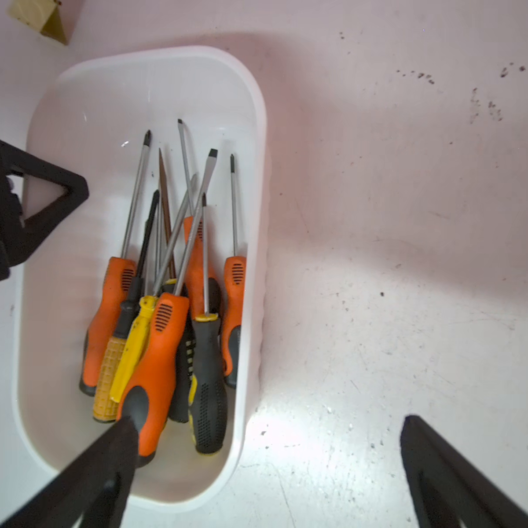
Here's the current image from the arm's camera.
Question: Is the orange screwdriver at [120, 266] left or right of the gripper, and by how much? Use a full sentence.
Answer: Compared with the fingertips, the orange screwdriver at [120, 266] sits off to the side by 123 mm to the left.

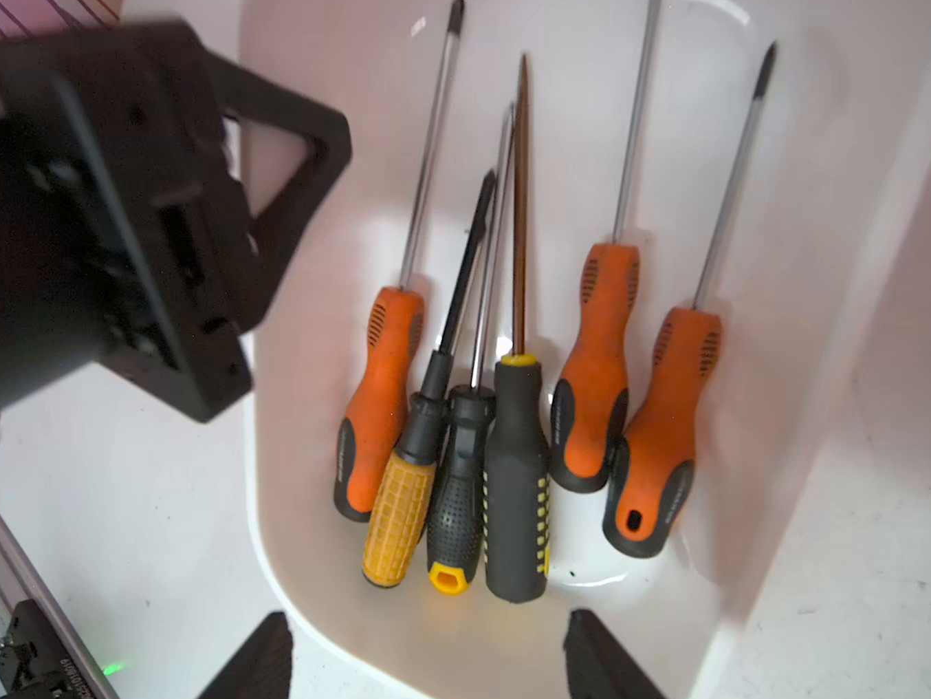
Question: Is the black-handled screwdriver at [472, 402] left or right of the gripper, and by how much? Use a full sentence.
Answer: Compared with the fingertips, the black-handled screwdriver at [472, 402] sits off to the side by 11 mm to the right.

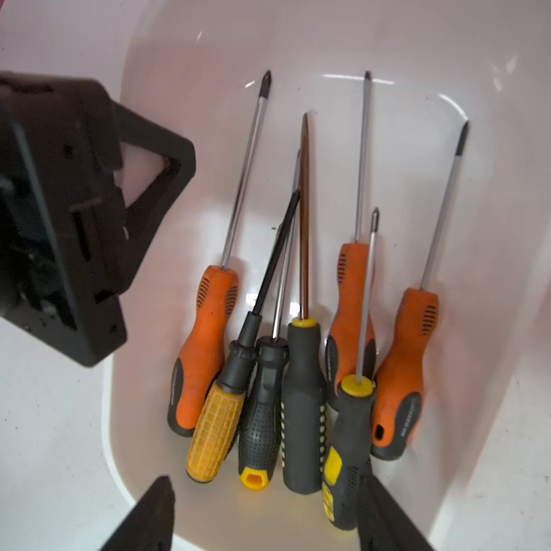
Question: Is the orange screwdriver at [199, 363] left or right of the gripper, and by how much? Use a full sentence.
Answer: Compared with the fingertips, the orange screwdriver at [199, 363] sits off to the side by 44 mm to the left.

